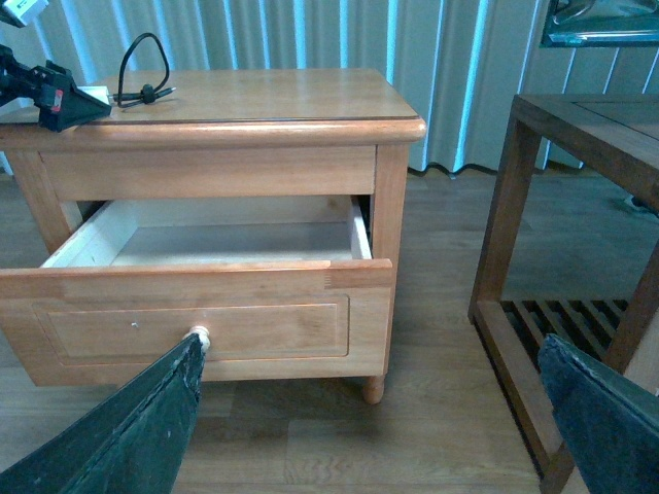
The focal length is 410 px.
By my estimate, point <546, 311> is 84.1 centimetres from the camera.
Point <472, 429> appears at a camera distance of 67.6 centimetres.
The z-distance from the camera to point <604, 332> is 78.8 centimetres.
A straight line from point <164, 152> to point <569, 378> would be 45.4 centimetres long.
